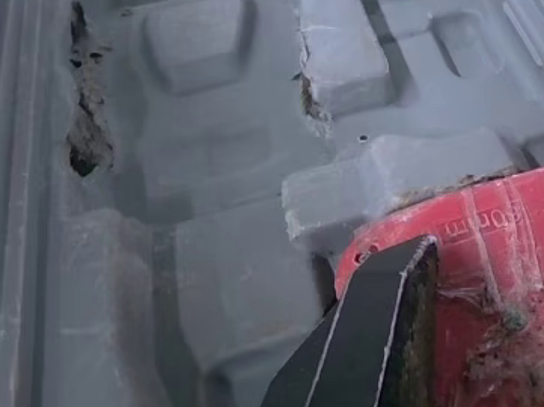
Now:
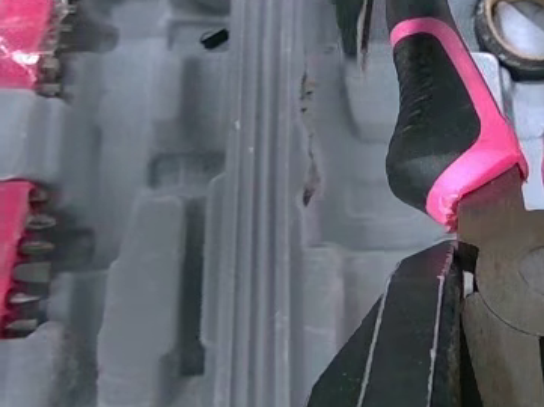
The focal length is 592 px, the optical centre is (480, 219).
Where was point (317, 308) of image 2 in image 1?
[87, 300]
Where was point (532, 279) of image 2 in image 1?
moved
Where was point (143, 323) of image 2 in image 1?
out of view
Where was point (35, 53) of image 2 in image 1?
out of view
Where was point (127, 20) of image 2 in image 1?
out of view
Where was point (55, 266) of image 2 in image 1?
out of view
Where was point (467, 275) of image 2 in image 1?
on the gripper
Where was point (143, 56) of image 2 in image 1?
out of view
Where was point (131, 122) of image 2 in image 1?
out of view
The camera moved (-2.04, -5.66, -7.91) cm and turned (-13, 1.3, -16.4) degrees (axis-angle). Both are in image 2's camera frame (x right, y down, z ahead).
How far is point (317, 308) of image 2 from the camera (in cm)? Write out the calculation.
In image 1: (87, 300)
Lens distortion: small
Corrected for the turn = (87, 300) rotated by (13, -1.3, 16.4) degrees = (73, 47)
Shift in y = 47 - 308 = -261 px
Pixels from centre = 47 - 219 = -172 px
Depth = (focal length · move down - pixels from centre · move ahead) / shift = (592 · (-5.66) - (-172) · (-7.91)) / (-261) = (-3350.72 - 1360.52) / (-261) = -4711.24 / (-261) = 18.1 cm
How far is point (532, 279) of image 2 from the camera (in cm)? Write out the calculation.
In image 1: it moved, so can't triangulate
Depth ≈ 8.3 cm
